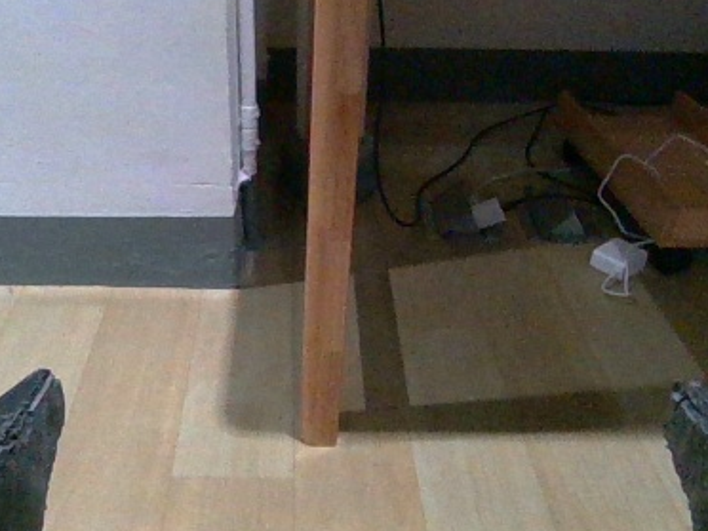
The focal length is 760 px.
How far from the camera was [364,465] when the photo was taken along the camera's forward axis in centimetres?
75.6

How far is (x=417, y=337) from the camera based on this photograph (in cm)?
92.6

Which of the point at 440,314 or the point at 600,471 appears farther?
the point at 440,314

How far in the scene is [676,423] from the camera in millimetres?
102

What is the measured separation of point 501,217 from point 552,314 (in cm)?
23.3

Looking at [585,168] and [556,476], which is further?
[585,168]

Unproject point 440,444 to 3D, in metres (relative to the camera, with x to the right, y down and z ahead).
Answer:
(0.087, 0.182, 0.789)

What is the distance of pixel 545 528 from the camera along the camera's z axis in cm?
70.6

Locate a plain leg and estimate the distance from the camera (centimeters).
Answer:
(335, 99), 55.7 centimeters

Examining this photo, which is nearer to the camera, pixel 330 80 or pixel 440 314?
pixel 330 80

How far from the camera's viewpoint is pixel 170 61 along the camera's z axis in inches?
34.50

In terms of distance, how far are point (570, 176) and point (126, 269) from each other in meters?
0.747

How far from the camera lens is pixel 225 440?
775mm

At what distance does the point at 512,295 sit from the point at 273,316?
31.5 cm

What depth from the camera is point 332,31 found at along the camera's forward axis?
523 mm

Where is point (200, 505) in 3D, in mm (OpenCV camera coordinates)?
(-143, 223, 703)

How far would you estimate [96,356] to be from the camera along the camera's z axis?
86.1cm

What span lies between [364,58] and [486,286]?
544mm
